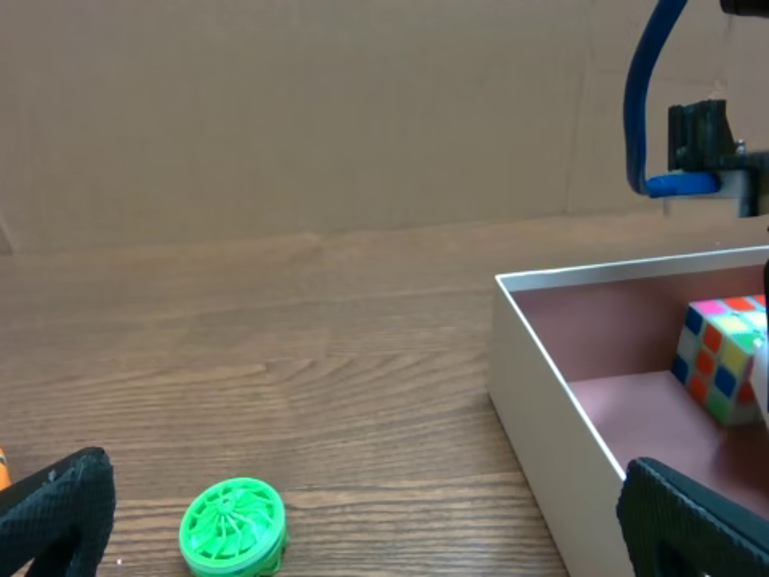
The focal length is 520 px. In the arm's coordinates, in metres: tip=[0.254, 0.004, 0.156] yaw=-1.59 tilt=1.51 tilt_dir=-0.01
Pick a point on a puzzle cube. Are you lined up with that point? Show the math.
Puzzle cube: pixel (723, 337)
Going straight down, the gripper lands: below the picture
Gap right in the picture ≈ 0.200 m
Gap up in the picture ≈ 0.185 m
Picture right, in the arm's axes = (cos(yaw), sin(yaw)) = (cos(-1.59), sin(-1.59)) = (-0.019, -1.000)
Picture up, in the arm's axes = (-sin(yaw), cos(yaw)) = (1.000, -0.019)
Move = gap right · picture right + gap up · picture up = 0.200 · (-0.019, -1.000) + 0.185 · (1.000, -0.019) = (0.181, -0.204) m
Goal = tip + move = (0.254, 0.004) + (0.181, -0.204) = (0.435, -0.200) m
Distance to move = √(0.181² + (-0.204)²) = 0.273 m
Lined up (within 0.02 m)? 0.273 ≥ 0.02, so no
